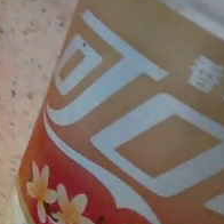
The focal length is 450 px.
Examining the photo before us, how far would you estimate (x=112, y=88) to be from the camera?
0.065 metres

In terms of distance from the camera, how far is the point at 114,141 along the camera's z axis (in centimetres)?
6.6

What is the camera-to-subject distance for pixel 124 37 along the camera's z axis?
0.063 meters

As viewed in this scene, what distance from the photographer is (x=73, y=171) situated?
0.071 m

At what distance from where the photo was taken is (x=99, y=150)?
0.221 ft

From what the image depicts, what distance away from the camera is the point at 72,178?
0.071 metres

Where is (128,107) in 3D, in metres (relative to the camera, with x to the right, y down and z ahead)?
(0.002, 0.000, 0.064)

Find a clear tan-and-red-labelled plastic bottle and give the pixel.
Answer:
[205,179]

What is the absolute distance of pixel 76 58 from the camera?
7.1cm

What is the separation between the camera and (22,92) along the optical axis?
14.9 cm

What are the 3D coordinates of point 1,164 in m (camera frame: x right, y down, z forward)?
(-0.037, 0.018, 0.160)
